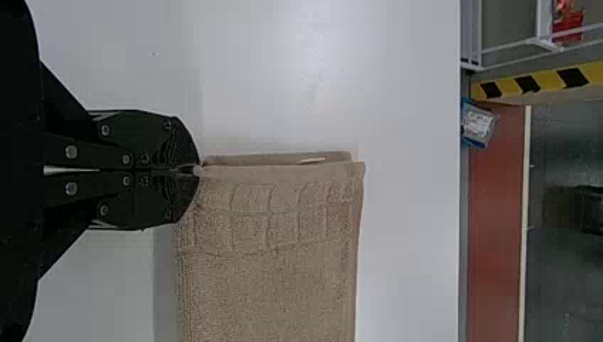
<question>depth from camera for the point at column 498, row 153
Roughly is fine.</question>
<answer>Close to 226 centimetres.</answer>
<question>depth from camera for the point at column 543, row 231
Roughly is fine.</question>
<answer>Close to 280 centimetres.</answer>
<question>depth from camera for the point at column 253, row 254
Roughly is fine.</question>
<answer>Close to 24 centimetres.</answer>
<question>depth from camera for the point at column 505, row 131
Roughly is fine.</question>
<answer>Close to 231 centimetres.</answer>
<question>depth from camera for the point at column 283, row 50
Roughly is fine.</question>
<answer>Close to 26 centimetres.</answer>
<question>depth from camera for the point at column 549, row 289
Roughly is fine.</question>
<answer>Close to 294 centimetres.</answer>
